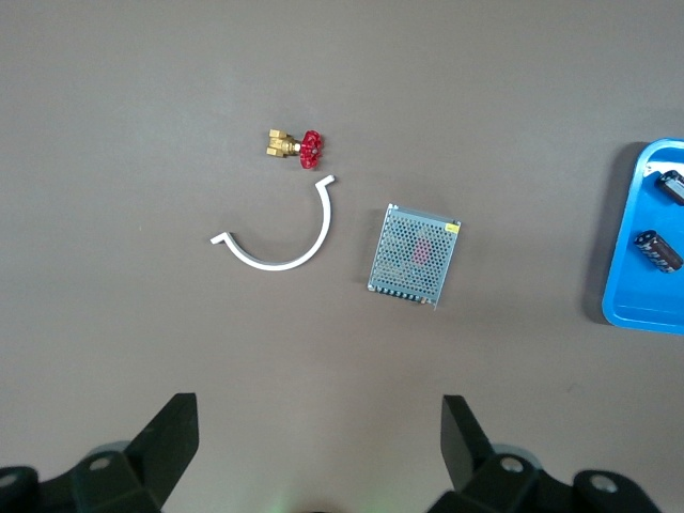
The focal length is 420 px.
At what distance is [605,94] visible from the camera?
1.840ft

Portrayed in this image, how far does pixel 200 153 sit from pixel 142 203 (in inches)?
4.59

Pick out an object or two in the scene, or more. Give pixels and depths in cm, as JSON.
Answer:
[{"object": "capacitors", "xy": [657, 248], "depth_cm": 57.0}]

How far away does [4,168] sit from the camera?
607 millimetres

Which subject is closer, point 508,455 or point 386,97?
point 508,455

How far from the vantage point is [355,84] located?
1.870 ft

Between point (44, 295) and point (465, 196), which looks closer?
point (465, 196)

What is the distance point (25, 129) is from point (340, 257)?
49.4 cm

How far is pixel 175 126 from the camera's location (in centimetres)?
58.9

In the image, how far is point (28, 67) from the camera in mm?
580

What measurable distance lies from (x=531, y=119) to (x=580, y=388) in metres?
0.42

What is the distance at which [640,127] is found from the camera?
1.861 feet

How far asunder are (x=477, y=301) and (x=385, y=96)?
326mm

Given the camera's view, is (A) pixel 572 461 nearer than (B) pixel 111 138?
No

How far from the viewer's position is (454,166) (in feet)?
1.92

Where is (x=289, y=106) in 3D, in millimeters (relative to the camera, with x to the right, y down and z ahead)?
(-79, -217, 578)

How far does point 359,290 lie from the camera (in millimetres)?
624

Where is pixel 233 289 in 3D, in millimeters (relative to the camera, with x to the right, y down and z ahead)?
(-170, 43, 630)
